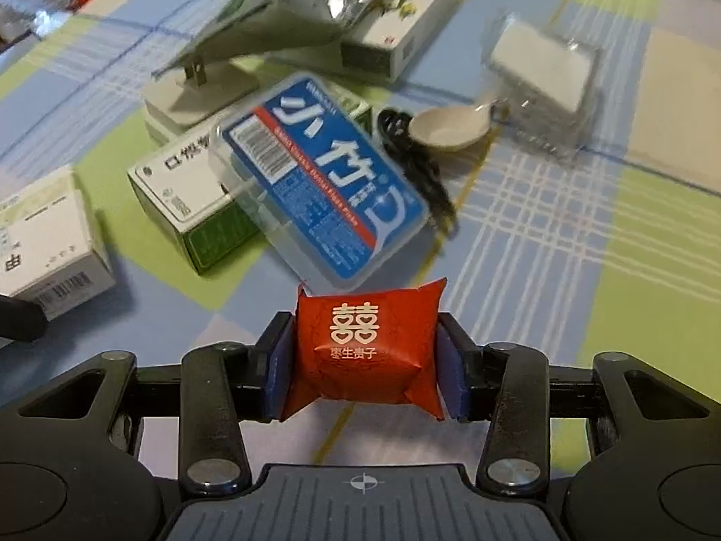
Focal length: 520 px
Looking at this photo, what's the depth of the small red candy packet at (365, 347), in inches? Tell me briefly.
4.8 in.

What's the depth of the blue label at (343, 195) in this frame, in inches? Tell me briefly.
Approximately 7.8 in.

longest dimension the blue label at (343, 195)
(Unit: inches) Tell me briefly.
About 2.9 in, I think.

